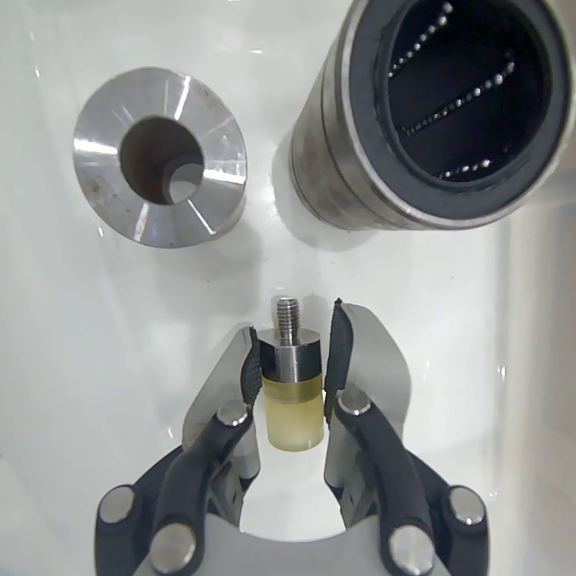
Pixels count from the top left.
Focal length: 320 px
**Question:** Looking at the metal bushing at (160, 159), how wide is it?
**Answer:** 37mm

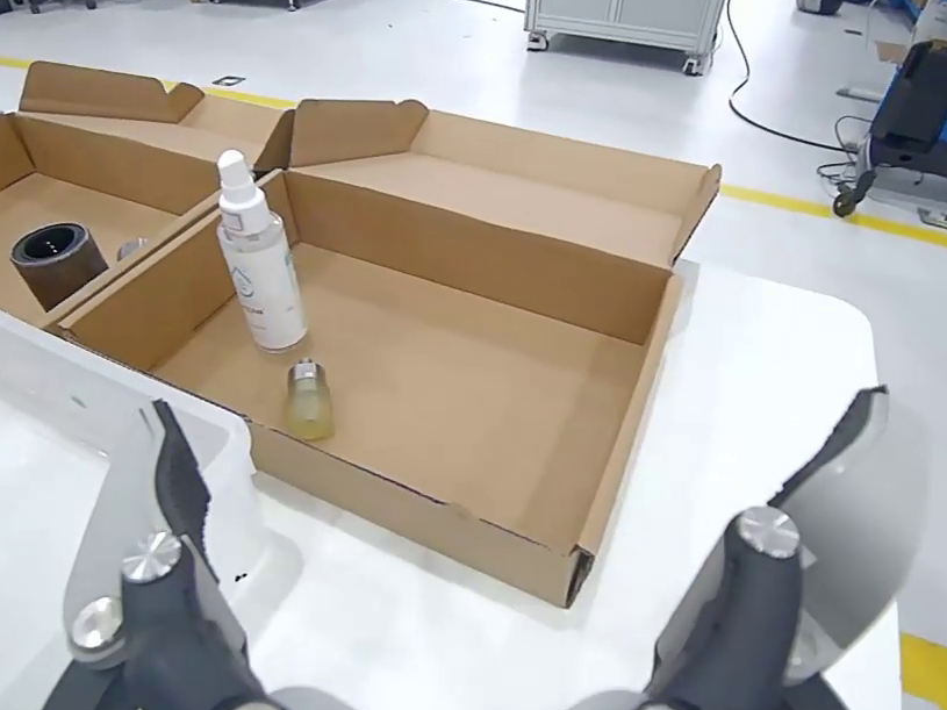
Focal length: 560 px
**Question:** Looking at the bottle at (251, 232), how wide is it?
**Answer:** 39mm

